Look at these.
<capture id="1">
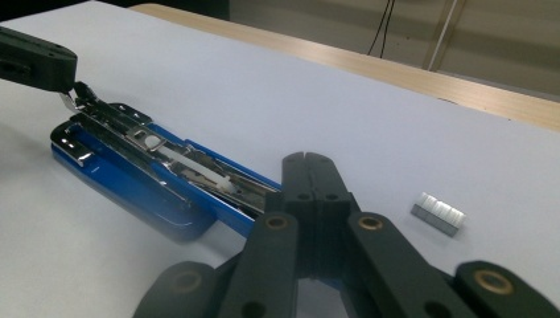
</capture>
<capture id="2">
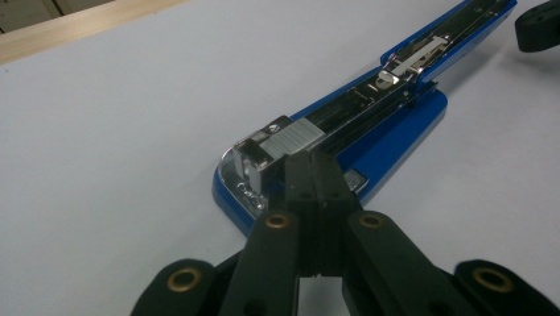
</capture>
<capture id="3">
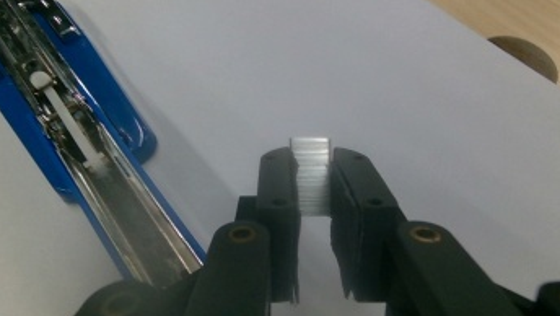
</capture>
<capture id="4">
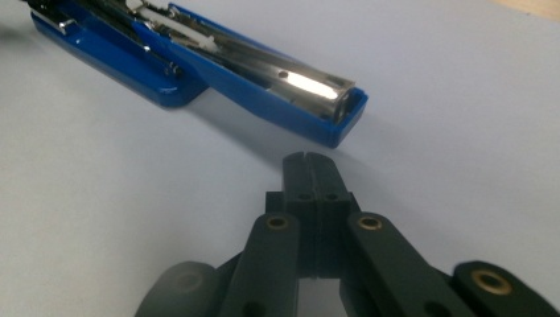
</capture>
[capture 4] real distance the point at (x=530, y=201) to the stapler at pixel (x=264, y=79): 126 millimetres.
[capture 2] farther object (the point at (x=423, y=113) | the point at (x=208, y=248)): The point at (x=423, y=113).
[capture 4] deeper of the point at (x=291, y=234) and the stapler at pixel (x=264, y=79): The stapler at pixel (x=264, y=79).
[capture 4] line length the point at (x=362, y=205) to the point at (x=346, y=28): 129 millimetres.
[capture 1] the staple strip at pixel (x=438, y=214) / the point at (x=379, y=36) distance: 1271 millimetres.
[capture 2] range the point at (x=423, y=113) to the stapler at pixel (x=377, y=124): 40 millimetres.
